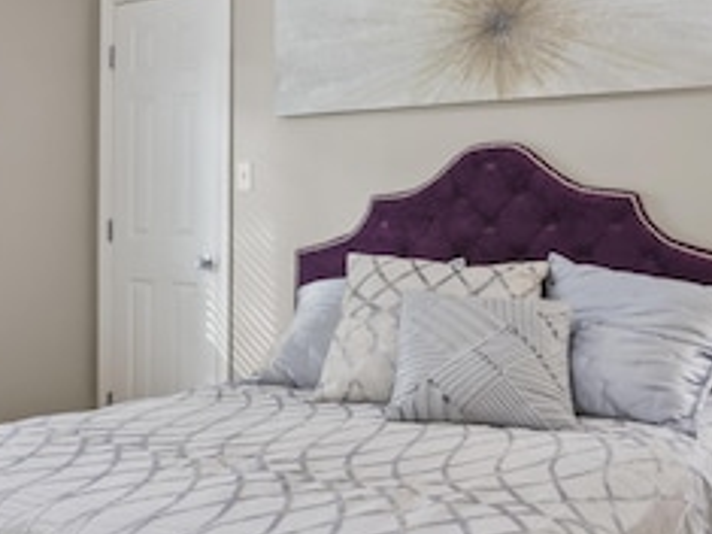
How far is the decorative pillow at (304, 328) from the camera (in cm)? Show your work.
Opposite edges: (335, 277), (284, 386)
True size ~ 38.3 cm
Size in the image = sqrt((335 - 284)**2 + (386 - 277)**2) = 120 px
Focal length ~ 1020 px
Depth = focal length * true size / size in the image = 1020 * 38.3 / 120 = 325.6 cm
